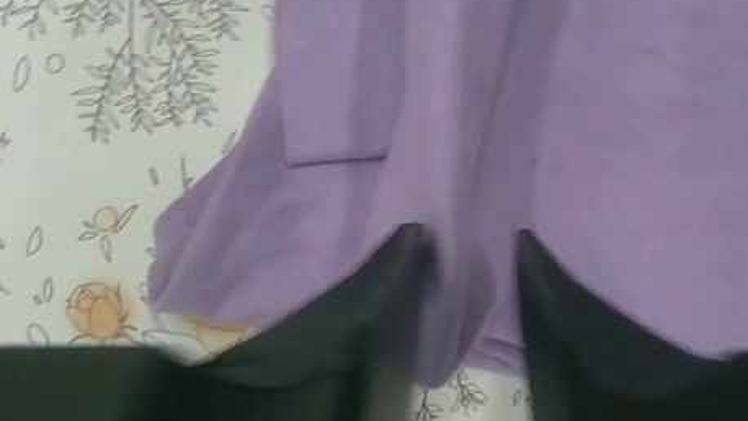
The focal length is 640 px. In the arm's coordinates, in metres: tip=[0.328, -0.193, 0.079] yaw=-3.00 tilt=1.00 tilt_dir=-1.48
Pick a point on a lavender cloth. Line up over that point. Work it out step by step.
Lavender cloth: pixel (631, 12)
Spot straight below the gripper: (463, 241)
Gap right in the image ≈ 0.051 m
Gap up in the image ≈ 0.068 m
Image right, in the arm's axes = (cos(yaw), sin(yaw)) = (cos(-3.00), sin(-3.00)) = (-0.990, -0.141)
Image up, in the arm's axes = (-sin(yaw), cos(yaw)) = (0.141, -0.990)
Move = gap right × image right + gap up × image up = 0.051 × (-0.990, -0.141) + 0.068 × (0.141, -0.990) = (-0.041, -0.075) m
New position = tip + move = (0.328, -0.193) + (-0.041, -0.075) = (0.287, -0.268) m
Length of the move = √((-0.041)² + (-0.075)²) = 0.085 m
Lined up before the move (within 0.02 m)? 0.085 ≥ 0.02, so no
